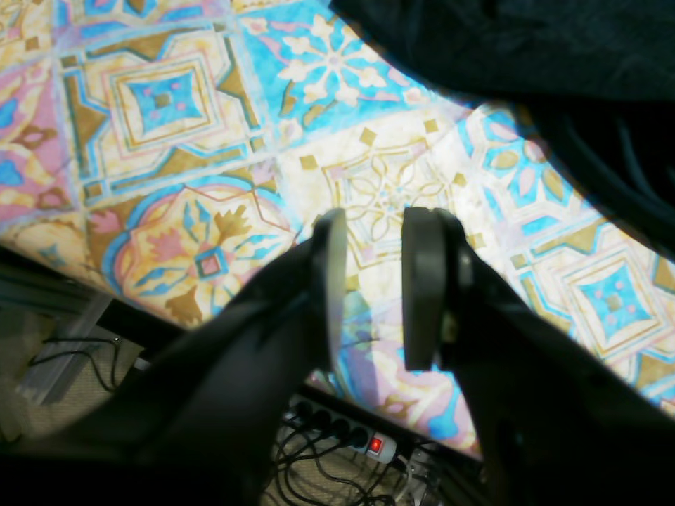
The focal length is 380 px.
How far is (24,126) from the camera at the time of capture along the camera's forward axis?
7.85 inches

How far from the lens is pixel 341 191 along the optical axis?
0.187 m

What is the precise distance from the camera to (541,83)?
173 mm

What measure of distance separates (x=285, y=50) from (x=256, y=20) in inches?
1.00

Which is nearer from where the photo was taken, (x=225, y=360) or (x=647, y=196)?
(x=225, y=360)

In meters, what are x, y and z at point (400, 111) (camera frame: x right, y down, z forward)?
(0.034, -0.075, 0.201)

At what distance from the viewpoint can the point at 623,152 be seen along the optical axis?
0.555 feet

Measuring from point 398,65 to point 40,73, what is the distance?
0.591 feet

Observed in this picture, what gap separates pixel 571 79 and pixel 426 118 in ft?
0.233

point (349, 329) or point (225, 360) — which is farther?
point (349, 329)

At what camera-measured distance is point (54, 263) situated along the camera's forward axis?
0.184m

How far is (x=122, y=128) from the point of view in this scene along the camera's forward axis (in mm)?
198

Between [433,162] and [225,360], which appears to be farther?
[433,162]

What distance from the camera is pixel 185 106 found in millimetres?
202

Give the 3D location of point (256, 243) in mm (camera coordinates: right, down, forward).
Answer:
(-36, -4, 181)

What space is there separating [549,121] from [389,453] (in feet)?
2.206

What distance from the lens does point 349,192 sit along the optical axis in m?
0.187

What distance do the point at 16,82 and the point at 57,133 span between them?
0.123 feet

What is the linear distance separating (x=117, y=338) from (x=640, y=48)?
0.990 m

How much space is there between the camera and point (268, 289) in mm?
82

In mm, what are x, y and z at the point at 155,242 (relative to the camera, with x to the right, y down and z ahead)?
(-80, -5, 181)
